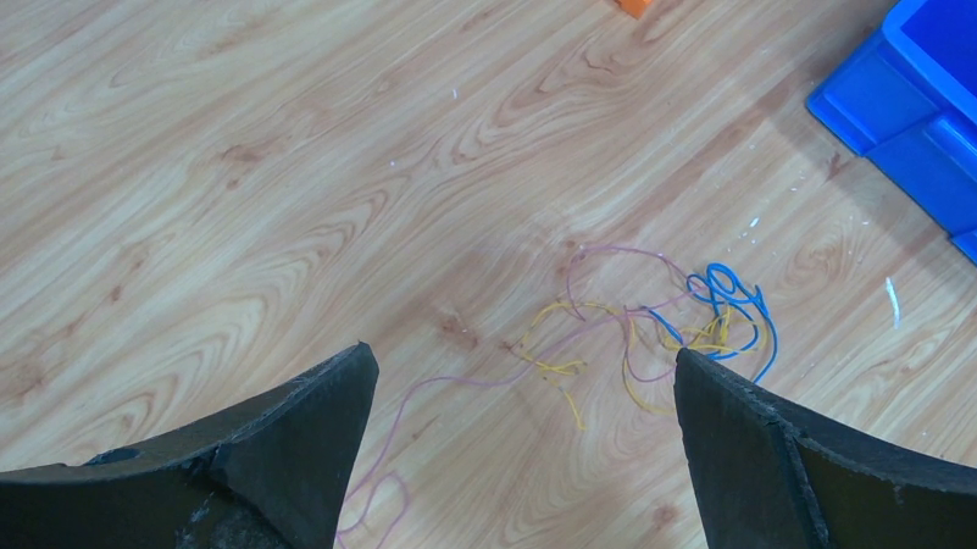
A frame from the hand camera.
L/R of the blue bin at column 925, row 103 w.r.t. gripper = Right.
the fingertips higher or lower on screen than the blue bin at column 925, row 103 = Lower.
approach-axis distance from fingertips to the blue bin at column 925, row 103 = 19.7 cm.
